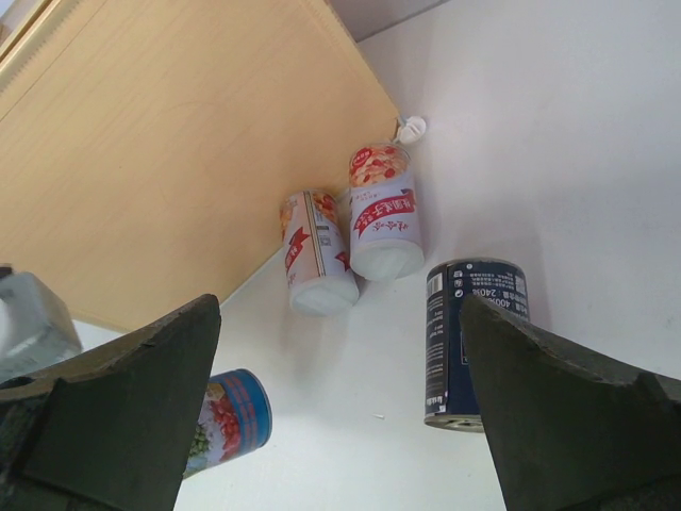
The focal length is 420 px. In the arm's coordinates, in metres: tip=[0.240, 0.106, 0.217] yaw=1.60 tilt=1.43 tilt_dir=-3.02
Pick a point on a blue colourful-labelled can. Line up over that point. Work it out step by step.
Blue colourful-labelled can: at (493, 279)
Going straight down, the gripper lands at: (494, 395)
Offset right in the picture ≈ 0.026 m
Offset up in the picture ≈ 0.064 m
Picture right, in the arm's axes = (cos(yaw), sin(yaw)) = (cos(1.60), sin(1.60)) = (-0.029, 1.000)
Picture up, in the arm's axes = (-sin(yaw), cos(yaw)) = (-1.000, -0.029)
Move = offset right * picture right + offset up * picture up = 0.026 * (-0.029, 1.000) + 0.064 * (-1.000, -0.029) = (-0.065, 0.024) m
Goal = tip + move = (0.240, 0.106) + (-0.065, 0.024) = (0.175, 0.130) m
Distance to move = sqrt((-0.065)^2 + 0.024^2) = 0.069 m
Lined up already (within 0.02 m)? 0.069 >= 0.02, so no
